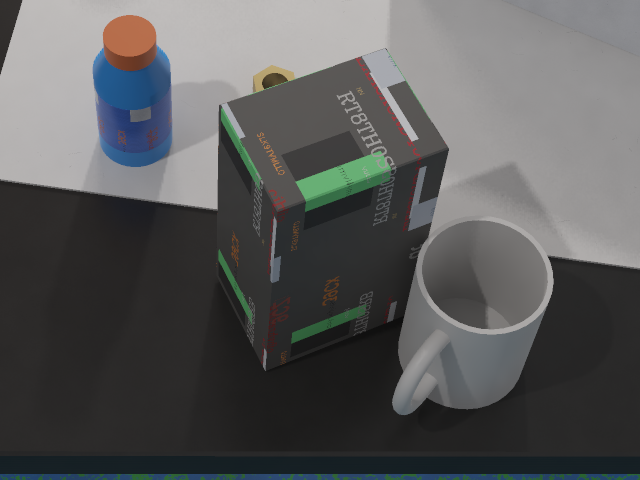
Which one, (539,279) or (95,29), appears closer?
(539,279)

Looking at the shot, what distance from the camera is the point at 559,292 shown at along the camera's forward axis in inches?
35.64

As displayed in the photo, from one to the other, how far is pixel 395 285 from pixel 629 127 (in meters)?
0.220

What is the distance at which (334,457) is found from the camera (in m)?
0.844

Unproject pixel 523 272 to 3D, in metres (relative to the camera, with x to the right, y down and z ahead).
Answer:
(0.112, 0.018, 0.841)

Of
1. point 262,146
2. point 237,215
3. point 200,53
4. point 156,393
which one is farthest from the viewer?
point 200,53

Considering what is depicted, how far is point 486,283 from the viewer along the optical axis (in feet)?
2.869

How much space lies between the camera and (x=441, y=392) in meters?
0.850

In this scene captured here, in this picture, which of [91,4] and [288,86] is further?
[91,4]

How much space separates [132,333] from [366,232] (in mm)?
170

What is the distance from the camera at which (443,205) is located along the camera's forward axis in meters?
0.931

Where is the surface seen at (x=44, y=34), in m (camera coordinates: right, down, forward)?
(-0.177, -0.132, 0.980)

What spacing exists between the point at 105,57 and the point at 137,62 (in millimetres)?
23

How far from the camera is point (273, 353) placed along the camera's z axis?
0.848 m

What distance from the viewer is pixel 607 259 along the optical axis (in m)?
0.918

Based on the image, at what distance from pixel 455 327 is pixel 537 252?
6.6cm

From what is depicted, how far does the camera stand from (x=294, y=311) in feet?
2.681
